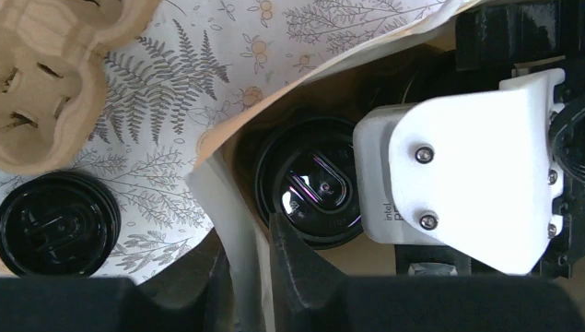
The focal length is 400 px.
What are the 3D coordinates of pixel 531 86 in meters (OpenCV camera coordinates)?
(0.065, -0.022, 0.113)

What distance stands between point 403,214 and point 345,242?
0.379ft

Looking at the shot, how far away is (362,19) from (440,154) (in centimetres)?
28.6

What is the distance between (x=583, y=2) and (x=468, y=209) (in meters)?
0.090

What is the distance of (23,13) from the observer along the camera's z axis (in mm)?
254

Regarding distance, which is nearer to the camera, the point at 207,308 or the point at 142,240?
the point at 207,308

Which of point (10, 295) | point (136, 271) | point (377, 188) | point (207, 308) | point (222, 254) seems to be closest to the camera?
point (10, 295)

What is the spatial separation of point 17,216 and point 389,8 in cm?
36.2

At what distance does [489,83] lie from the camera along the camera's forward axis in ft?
0.507

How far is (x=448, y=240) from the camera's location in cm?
11.7

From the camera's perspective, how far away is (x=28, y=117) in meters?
0.299

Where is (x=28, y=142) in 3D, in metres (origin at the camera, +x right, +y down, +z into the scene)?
(-0.204, -0.018, 0.288)

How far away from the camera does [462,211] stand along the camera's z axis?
0.379ft

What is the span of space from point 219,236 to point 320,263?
1.23 inches

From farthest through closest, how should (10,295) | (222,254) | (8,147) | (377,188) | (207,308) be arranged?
(8,147), (377,188), (222,254), (207,308), (10,295)

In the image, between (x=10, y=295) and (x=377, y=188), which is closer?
(x=10, y=295)

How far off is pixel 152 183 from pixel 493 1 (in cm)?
29.8

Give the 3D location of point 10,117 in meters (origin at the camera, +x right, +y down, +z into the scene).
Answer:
(-0.227, -0.039, 0.299)

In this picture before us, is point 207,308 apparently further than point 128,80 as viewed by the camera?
No

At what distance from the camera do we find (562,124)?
12.8cm

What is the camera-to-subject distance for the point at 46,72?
0.975ft

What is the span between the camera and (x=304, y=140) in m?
0.232

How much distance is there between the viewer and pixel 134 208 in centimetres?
35.5
